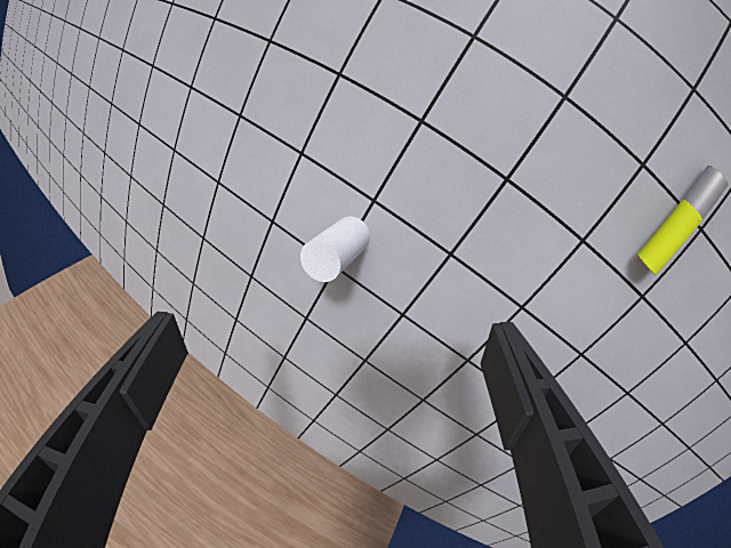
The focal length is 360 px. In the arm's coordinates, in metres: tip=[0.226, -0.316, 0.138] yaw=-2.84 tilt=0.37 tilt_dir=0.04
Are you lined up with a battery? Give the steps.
Battery: pixel (683, 219)
Spot straight below the gripper: (394, 256)
Offset right in the picture ≈ 0.104 m
Offset up in the picture ≈ 0.038 m
Picture right, in the arm's axes = (cos(yaw), sin(yaw)) = (cos(-2.84), sin(-2.84)) = (-0.955, -0.297)
Picture up, in the arm's axes = (-sin(yaw), cos(yaw)) = (0.297, -0.955)
Move = offset right · picture right + offset up · picture up = 0.104 · (-0.955, -0.297) + 0.038 · (0.297, -0.955) = (-0.088, -0.067) m
Goal = tip + move = (0.226, -0.316) + (-0.088, -0.067) = (0.138, -0.383) m
Distance to move = √((-0.088)² + (-0.067)²) = 0.111 m
Lined up (within 0.02 m)? 0.111 ≥ 0.02, so no
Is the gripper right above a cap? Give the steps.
Cap: pixel (335, 249)
Spot straight below the gripper: (394, 256)
Offset right in the picture ≈ -0.012 m
Offset up in the picture ≈ 0.011 m
Picture right, in the arm's axes = (cos(yaw), sin(yaw)) = (cos(-2.84), sin(-2.84)) = (-0.955, -0.297)
Picture up, in the arm's axes = (-sin(yaw), cos(yaw)) = (0.297, -0.955)
Move = offset right · picture right + offset up · picture up = -0.012 · (-0.955, -0.297) + 0.011 · (0.297, -0.955) = (0.015, -0.007) m
Goal = tip + move = (0.226, -0.316) + (0.015, -0.007) = (0.241, -0.323) m
Distance to move = √(0.015² + (-0.007)²) = 0.017 m
Lined up (within 0.02 m)? 0.017 < 0.02, so yes
